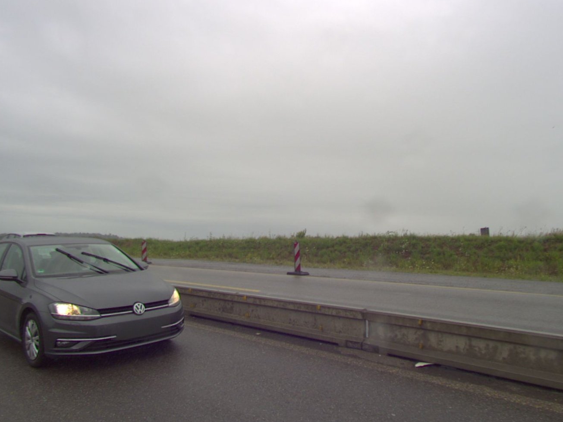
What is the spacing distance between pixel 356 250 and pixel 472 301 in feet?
49.6

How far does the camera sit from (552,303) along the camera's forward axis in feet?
28.3

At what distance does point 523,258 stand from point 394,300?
11.8 metres

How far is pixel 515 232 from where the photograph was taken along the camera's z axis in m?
22.3

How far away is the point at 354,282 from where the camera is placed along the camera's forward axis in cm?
1310

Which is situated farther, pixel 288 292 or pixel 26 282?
pixel 288 292

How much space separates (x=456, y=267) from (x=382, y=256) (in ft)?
14.1

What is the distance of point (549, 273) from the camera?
16613 mm

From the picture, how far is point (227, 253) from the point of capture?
30.5 metres

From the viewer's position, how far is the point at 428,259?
820 inches

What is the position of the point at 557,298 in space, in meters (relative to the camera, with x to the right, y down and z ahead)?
(6.00, 1.85, 9.15)

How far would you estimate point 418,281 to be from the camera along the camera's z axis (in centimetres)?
1300

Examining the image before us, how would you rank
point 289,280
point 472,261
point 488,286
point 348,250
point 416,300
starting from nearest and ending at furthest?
point 416,300
point 488,286
point 289,280
point 472,261
point 348,250

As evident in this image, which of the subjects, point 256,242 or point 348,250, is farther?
point 256,242

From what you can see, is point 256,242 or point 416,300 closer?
point 416,300

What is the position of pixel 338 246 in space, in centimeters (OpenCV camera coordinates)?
(339, 207, 2534)

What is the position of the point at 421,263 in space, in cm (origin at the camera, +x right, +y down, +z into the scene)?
(669, 243, 2028)

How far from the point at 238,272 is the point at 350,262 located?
769 cm

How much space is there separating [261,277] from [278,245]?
13326 millimetres

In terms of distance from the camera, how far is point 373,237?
2476cm

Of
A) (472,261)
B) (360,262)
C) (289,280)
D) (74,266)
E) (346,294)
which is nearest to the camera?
(74,266)

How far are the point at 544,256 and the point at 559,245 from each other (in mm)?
912

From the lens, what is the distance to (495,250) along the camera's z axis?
19.4 meters
